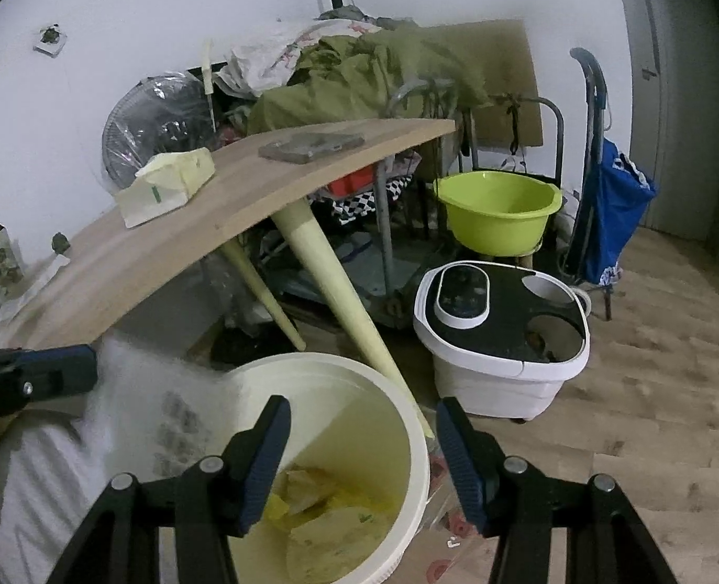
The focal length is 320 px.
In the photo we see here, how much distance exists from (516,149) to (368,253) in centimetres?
74.0

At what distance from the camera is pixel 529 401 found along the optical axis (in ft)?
2.07

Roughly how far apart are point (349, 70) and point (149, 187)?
56.3 cm

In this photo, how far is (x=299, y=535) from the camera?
264 mm

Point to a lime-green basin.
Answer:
(498,211)

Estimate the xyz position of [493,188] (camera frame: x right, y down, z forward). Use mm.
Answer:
(471, -374, 1031)

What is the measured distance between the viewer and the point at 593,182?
744 millimetres

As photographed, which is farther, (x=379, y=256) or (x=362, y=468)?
(x=379, y=256)

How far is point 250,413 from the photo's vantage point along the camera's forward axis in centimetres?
30.1

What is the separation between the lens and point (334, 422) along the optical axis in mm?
316

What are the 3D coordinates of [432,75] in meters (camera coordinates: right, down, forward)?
(0.184, -0.564, 0.676)

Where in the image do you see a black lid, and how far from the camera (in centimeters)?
(504,328), 59.5 centimeters

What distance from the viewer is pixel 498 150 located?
5.073 feet

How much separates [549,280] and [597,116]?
1.789 ft

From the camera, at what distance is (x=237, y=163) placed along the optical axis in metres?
0.42

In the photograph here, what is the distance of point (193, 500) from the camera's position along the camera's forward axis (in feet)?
0.19

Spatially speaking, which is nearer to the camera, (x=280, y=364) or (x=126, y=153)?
(x=280, y=364)

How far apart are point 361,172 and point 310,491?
766 millimetres

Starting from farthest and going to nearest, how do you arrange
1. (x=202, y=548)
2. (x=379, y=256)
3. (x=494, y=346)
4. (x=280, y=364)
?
(x=379, y=256)
(x=494, y=346)
(x=280, y=364)
(x=202, y=548)
